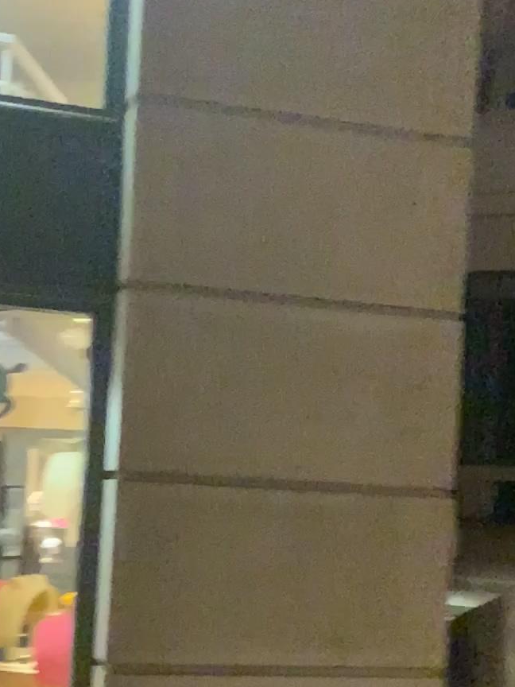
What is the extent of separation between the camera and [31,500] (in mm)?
3285

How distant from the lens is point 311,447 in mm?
3250

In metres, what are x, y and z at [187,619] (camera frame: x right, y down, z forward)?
(-0.18, 0.69, 3.12)

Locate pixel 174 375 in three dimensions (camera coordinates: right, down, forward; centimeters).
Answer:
(-21, 8, 317)

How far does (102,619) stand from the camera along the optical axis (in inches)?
121

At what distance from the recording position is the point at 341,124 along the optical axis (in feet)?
11.0

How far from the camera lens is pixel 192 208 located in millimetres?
3227

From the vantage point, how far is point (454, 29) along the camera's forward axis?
3.46 metres

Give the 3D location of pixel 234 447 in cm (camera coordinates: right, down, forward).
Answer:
(-6, 26, 319)

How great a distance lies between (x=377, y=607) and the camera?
10.7 ft

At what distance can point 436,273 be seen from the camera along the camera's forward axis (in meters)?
3.36

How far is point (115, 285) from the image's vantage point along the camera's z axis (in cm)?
318
